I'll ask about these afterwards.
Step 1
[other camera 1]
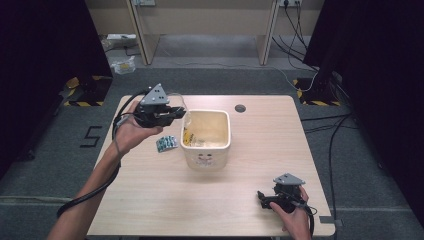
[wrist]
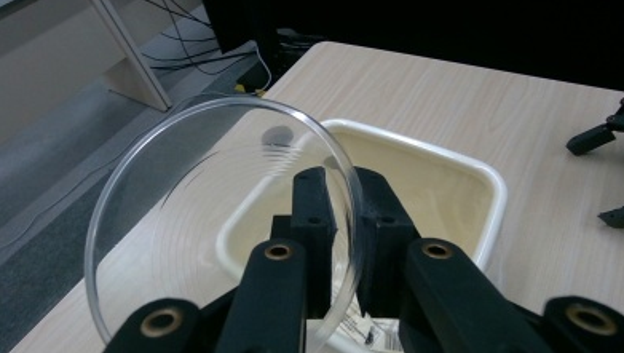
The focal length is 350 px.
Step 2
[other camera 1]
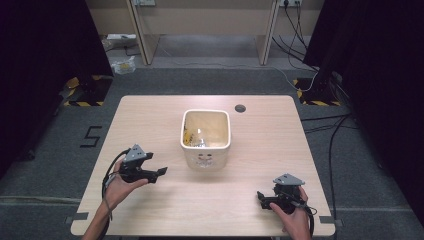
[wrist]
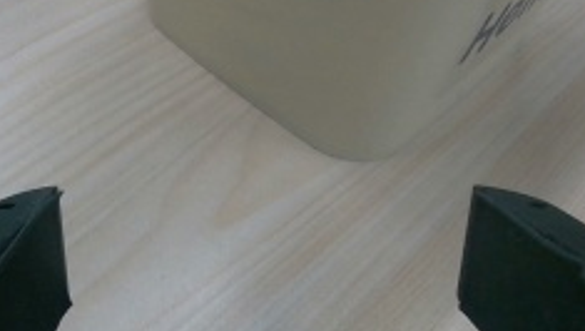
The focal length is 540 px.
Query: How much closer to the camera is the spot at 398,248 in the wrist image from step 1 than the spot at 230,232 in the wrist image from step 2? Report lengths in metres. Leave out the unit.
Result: 0.107
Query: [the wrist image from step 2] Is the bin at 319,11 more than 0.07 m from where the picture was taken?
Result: yes
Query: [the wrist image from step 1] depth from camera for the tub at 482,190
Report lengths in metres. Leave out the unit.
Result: 0.244
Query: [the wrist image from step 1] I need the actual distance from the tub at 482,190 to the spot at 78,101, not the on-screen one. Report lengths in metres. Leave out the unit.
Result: 2.268
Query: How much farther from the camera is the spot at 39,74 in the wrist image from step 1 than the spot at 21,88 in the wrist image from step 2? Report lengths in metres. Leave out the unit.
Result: 1.041
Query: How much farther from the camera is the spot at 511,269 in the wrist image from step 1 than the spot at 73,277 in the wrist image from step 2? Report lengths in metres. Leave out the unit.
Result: 0.170
